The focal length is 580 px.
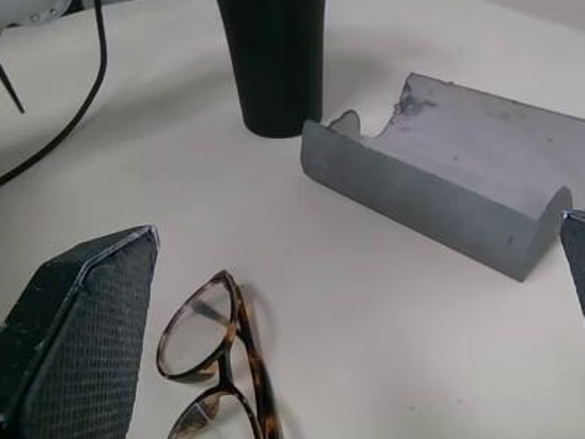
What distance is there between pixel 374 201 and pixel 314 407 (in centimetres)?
13.9

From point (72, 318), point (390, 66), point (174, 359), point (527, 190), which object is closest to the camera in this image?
point (72, 318)

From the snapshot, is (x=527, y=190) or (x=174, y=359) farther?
(x=527, y=190)

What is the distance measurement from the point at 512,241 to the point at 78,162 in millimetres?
302

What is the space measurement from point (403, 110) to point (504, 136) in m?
0.08

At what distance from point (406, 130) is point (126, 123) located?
0.22 meters

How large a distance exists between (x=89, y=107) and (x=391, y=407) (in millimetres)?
368

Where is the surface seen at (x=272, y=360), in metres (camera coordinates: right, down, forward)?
(-0.009, 0.065, 0.264)

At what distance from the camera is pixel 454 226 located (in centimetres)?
30.2

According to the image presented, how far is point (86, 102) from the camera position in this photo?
48.0 cm

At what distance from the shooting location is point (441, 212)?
0.30 metres

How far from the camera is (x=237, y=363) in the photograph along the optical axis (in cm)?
26.5

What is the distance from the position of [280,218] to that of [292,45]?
0.12 meters

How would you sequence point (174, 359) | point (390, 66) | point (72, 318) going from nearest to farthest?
point (72, 318)
point (174, 359)
point (390, 66)

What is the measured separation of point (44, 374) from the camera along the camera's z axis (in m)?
0.06

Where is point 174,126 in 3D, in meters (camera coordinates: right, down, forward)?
(-0.093, -0.074, 0.453)

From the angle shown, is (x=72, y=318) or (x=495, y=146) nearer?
(x=72, y=318)

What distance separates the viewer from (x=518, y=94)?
456mm

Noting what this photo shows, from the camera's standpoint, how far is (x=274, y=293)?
0.30 meters

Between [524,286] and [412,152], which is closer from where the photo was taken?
[524,286]

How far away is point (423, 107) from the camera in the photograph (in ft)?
1.36

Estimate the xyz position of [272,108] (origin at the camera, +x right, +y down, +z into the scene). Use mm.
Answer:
(-14, -79, 407)

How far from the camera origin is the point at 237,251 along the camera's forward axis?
330mm
